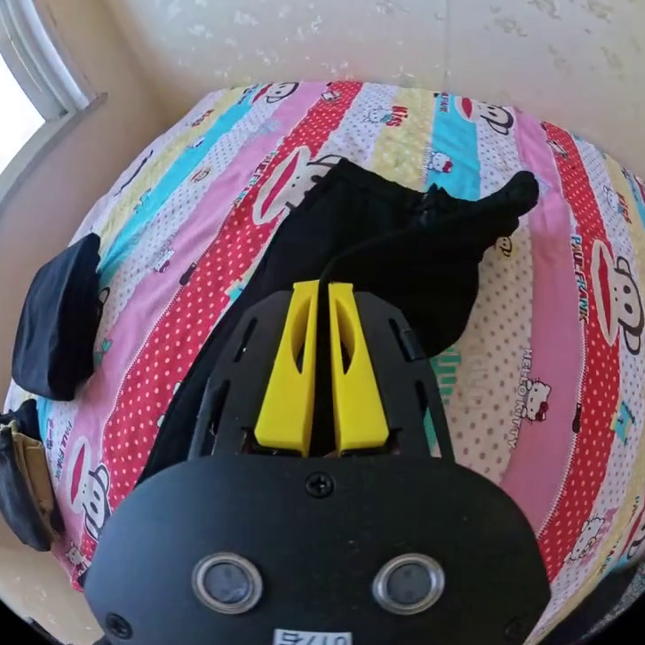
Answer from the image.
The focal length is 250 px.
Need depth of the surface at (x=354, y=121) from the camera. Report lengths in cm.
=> 42.4
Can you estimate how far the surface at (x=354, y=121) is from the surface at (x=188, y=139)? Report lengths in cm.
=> 46.5
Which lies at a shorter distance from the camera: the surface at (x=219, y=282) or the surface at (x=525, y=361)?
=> surface at (x=525, y=361)
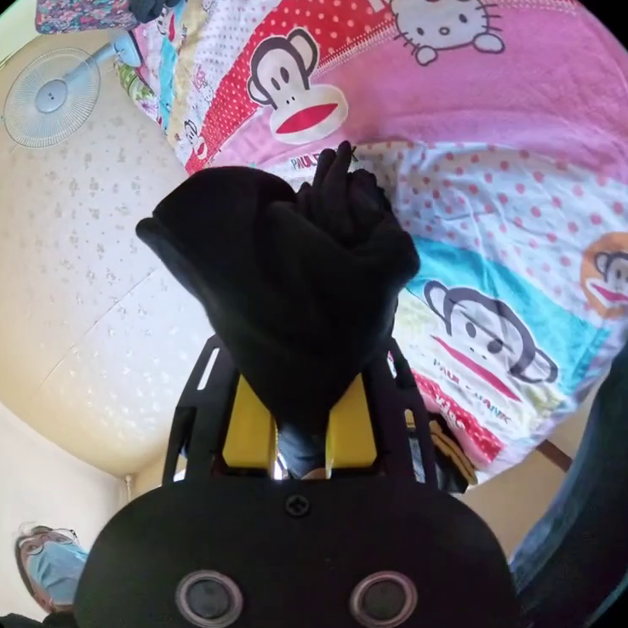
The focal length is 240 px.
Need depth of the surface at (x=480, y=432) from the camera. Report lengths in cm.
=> 34.2
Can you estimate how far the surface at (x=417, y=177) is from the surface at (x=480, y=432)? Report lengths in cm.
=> 42.3
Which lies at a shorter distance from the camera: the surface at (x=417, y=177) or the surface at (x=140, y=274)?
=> surface at (x=417, y=177)
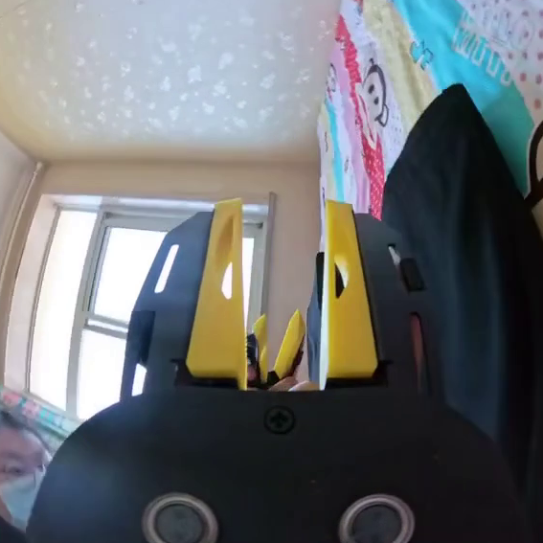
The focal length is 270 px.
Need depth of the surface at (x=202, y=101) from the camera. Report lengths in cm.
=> 103.0
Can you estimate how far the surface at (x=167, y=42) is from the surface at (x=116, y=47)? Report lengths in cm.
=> 23.1
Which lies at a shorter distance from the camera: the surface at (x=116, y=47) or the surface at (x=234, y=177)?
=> surface at (x=116, y=47)
